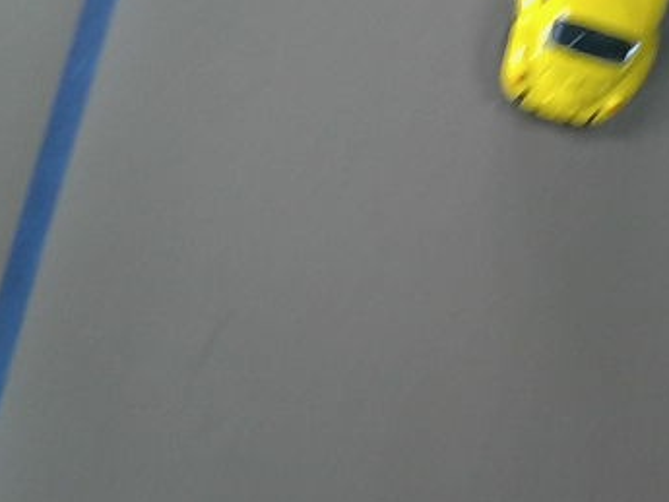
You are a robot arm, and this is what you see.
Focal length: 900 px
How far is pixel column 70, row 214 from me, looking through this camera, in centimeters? About 30.1 cm.
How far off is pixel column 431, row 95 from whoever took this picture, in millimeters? About 297 mm.
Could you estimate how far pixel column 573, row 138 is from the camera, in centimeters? About 29.7 cm.
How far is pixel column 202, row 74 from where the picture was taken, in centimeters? About 29.8 cm.
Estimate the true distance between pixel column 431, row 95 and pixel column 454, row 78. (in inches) About 0.4 in.
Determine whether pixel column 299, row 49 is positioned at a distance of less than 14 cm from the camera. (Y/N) N.
